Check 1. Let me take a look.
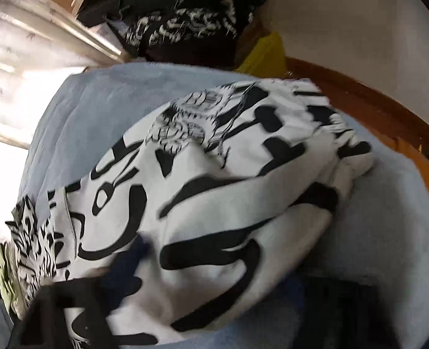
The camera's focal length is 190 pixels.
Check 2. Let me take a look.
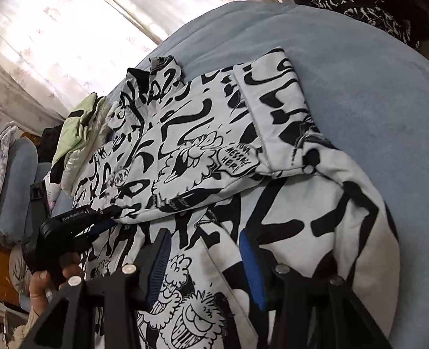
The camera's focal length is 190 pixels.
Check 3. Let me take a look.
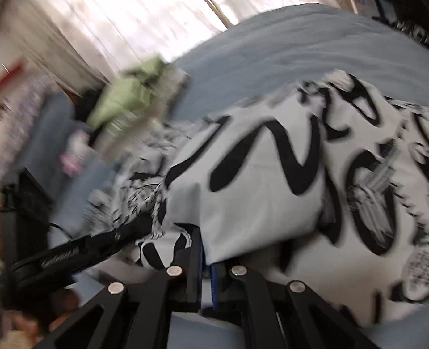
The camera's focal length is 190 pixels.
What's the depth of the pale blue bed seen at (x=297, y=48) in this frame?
361 millimetres.
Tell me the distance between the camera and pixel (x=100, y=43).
940 millimetres.
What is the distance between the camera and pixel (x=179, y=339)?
126 millimetres.
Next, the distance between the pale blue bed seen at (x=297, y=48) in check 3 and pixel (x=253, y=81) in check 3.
175 millimetres.
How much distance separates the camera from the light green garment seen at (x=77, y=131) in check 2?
447 millimetres.
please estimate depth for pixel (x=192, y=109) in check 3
409 millimetres.
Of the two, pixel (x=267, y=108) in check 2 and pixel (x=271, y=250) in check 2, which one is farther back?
Pixel (x=267, y=108) in check 2.
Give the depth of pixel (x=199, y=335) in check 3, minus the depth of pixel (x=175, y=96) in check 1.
-87 millimetres.
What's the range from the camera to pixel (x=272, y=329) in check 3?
45 millimetres.
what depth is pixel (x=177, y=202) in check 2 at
208 millimetres.
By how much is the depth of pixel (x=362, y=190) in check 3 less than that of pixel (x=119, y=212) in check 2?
115 millimetres.
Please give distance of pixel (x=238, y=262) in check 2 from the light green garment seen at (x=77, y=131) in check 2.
567 millimetres.
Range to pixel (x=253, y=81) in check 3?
353 millimetres.
